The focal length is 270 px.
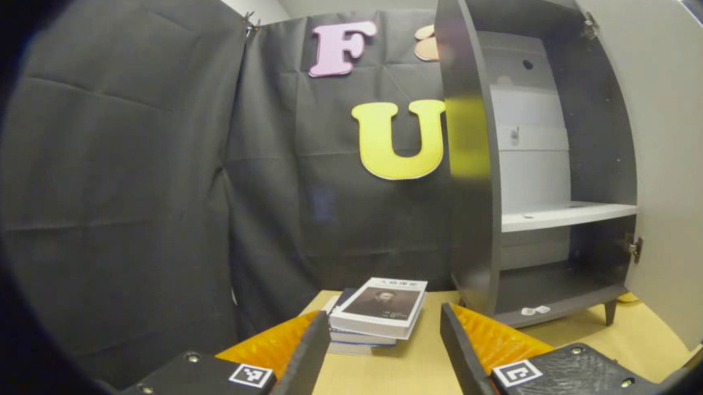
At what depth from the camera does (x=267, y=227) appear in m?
0.40

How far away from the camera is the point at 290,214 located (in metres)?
0.40

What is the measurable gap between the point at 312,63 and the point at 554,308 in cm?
51.5

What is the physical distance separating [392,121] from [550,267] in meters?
0.32

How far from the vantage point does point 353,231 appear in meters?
0.39

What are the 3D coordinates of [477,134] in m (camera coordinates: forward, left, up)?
(0.171, -0.092, 0.053)

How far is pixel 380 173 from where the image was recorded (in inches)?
14.81

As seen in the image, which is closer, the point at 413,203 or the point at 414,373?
the point at 414,373

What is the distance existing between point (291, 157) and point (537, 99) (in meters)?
0.37

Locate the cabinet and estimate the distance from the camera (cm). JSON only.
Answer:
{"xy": [539, 156], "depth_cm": 25.6}

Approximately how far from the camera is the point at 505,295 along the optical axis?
0.20 metres

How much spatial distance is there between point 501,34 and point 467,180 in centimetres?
26.3

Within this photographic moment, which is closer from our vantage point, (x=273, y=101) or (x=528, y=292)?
(x=528, y=292)

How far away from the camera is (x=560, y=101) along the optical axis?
243 mm

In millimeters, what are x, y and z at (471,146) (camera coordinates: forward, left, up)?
(190, -96, 46)

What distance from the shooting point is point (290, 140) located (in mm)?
399

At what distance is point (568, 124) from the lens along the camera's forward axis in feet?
0.78

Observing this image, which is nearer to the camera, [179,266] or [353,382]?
[353,382]
